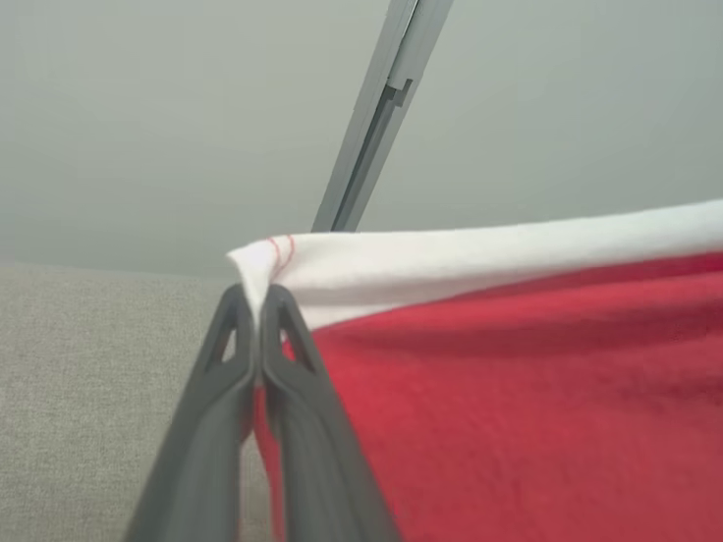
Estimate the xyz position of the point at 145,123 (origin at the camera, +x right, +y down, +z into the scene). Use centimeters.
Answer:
(-25.3, -17.5, 53.0)

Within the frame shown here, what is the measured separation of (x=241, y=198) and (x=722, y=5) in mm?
698

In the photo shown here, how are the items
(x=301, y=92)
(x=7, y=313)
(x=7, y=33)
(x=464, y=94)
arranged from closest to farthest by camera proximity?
(x=7, y=313) < (x=7, y=33) < (x=301, y=92) < (x=464, y=94)

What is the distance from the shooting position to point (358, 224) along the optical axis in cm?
73.3

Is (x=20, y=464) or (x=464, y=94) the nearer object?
(x=20, y=464)

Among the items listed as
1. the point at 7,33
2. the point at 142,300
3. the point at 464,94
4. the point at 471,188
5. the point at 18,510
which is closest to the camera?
the point at 18,510

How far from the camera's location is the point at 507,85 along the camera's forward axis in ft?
2.203

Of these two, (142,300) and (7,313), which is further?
(142,300)

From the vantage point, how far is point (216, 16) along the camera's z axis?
49.0 cm

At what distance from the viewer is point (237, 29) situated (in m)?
0.507

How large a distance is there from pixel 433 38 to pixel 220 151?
29.7cm

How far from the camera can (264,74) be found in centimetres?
54.7

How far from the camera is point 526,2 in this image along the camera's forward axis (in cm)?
61.0

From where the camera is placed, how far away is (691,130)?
0.824 metres

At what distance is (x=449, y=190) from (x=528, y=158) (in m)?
0.124

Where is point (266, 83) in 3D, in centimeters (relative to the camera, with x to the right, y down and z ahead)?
(-11.0, -22.3, 55.5)

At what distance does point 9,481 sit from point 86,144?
1.475ft

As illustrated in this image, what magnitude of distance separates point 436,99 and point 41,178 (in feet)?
1.683

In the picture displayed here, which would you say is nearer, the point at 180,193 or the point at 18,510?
the point at 18,510

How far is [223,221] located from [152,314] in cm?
36.1

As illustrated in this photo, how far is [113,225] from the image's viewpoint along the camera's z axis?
59.6 cm

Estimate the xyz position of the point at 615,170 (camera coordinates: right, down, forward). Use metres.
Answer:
(0.390, -0.159, 0.825)

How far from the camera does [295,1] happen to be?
1.676 feet
